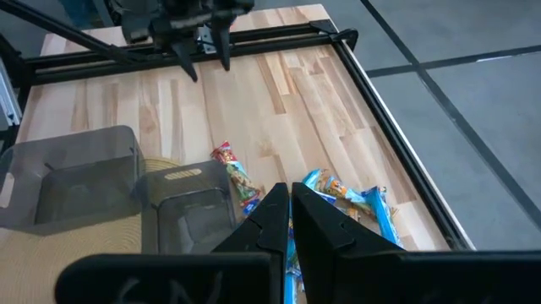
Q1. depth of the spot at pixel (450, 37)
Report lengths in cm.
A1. About 219.4 cm.

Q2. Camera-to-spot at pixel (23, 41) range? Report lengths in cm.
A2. About 69.1 cm.

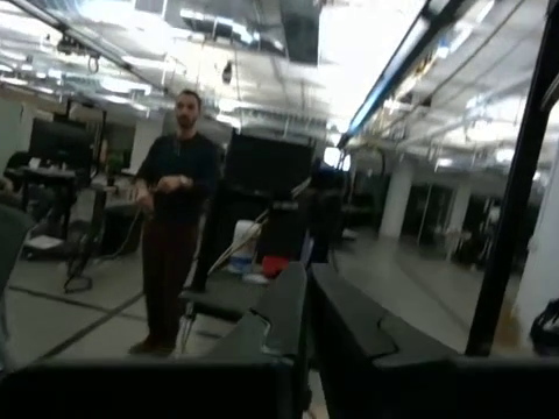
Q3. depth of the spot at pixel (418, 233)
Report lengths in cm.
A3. About 450.6 cm.

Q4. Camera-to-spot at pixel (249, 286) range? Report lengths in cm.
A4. About 141.3 cm.

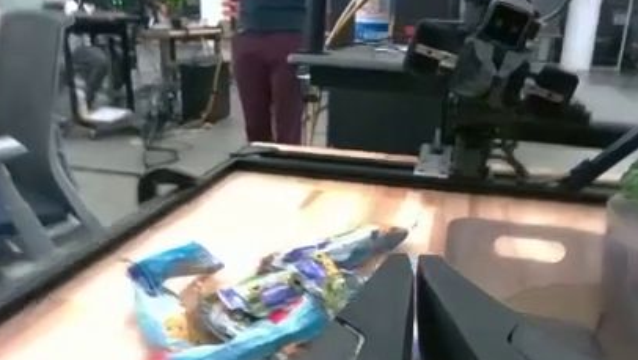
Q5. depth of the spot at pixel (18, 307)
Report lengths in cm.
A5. About 45.5 cm.

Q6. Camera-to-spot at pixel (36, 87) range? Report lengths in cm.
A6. About 145.7 cm.

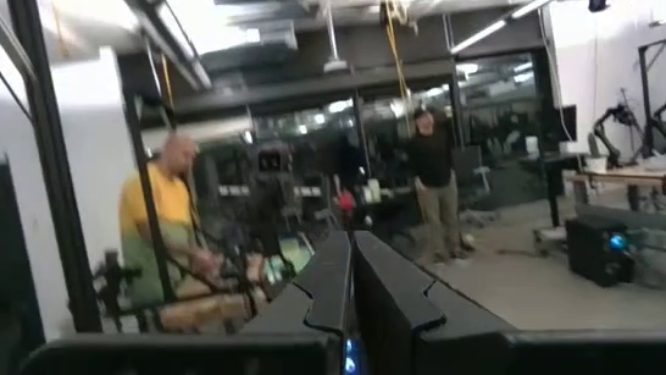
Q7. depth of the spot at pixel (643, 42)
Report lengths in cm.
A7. About 417.4 cm.

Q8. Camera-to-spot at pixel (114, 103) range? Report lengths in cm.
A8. About 414.8 cm.

